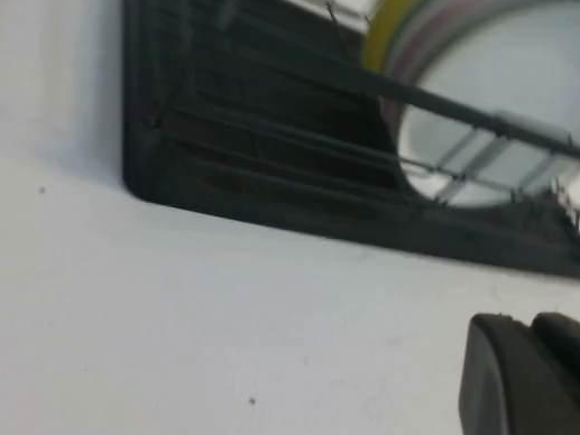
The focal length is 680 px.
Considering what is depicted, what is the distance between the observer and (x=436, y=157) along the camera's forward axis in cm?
51.9

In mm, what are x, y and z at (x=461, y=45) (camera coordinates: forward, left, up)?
(480, -119, 119)

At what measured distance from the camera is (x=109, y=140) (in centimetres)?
45.8

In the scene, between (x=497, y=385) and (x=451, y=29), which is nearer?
(x=497, y=385)

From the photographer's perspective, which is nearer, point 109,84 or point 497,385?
point 497,385

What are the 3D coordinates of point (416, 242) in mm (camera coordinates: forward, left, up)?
(531, -98, -20)

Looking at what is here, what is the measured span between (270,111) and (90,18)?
0.545 ft

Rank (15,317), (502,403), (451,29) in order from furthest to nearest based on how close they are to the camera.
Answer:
(451,29) > (15,317) > (502,403)

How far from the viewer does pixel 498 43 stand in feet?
1.59

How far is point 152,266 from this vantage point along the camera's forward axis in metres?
0.40

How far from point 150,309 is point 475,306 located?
0.26 metres

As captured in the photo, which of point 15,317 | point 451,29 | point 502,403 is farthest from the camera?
point 451,29

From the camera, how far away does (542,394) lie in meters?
0.09

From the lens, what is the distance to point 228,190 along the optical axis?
44.5 cm

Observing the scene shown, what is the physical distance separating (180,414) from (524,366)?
27.7cm

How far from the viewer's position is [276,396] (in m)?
0.38

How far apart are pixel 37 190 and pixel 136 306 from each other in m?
0.10

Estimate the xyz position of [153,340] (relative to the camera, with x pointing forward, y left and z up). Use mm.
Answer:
(367, 74, -67)

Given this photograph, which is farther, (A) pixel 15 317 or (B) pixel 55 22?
(B) pixel 55 22

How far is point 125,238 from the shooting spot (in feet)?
1.33

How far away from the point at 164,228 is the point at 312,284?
105 mm

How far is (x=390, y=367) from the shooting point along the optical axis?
0.43 m

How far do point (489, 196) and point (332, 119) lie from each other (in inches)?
5.54
